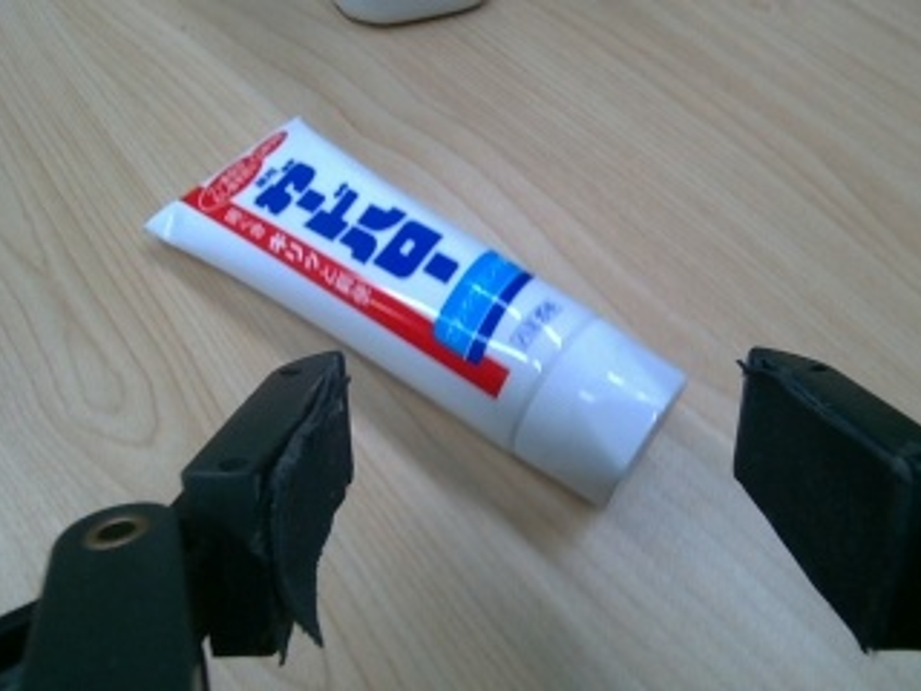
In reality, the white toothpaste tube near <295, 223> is 0.039 metres wide.
